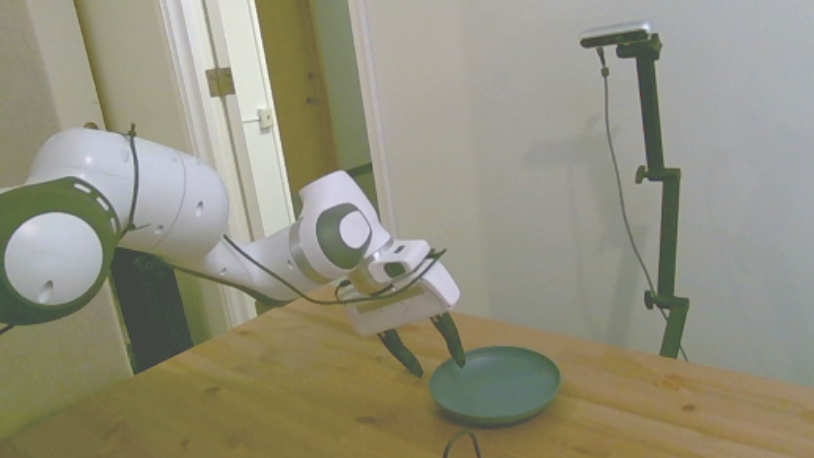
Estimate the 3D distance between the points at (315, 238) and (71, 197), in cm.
34.1
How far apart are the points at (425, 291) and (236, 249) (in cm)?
26.6
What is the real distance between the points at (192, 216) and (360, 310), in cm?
40.7
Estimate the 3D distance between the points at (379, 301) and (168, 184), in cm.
42.5
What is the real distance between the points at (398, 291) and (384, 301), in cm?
3.5
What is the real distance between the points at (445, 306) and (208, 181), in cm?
38.9
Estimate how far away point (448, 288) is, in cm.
87.5
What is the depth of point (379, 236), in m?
0.892
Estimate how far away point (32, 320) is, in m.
0.446
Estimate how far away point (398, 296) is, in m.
0.911
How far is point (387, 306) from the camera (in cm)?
92.7
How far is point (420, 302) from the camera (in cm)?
89.3
